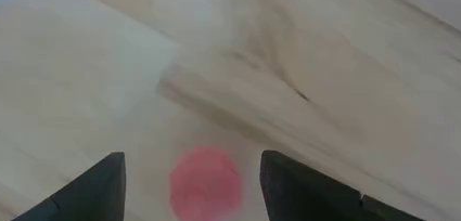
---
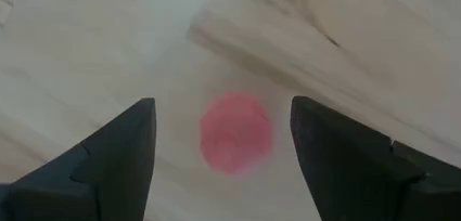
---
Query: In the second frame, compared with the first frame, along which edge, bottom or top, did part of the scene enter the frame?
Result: bottom
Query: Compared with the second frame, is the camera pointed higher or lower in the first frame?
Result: higher
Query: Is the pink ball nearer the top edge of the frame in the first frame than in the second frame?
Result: no
